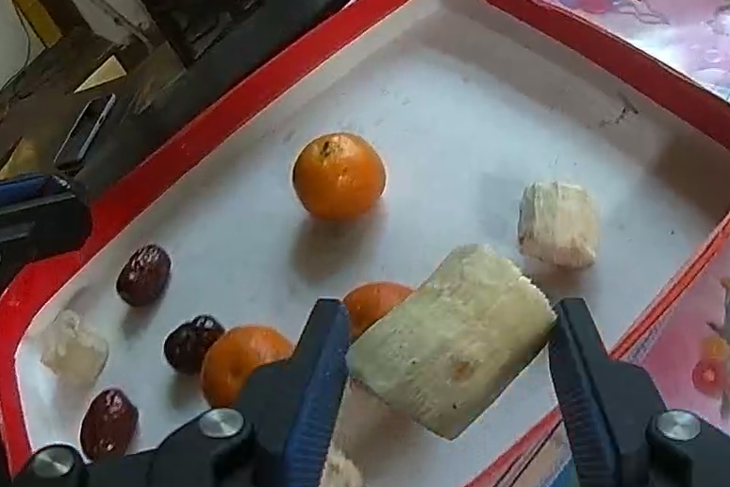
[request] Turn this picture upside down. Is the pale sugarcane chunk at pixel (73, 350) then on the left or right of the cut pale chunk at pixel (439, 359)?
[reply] right
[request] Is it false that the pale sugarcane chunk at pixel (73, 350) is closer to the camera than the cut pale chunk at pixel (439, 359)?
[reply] yes
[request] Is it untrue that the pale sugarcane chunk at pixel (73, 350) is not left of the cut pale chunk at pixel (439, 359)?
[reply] yes
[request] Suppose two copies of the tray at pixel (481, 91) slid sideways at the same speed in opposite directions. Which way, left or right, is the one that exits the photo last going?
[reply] left
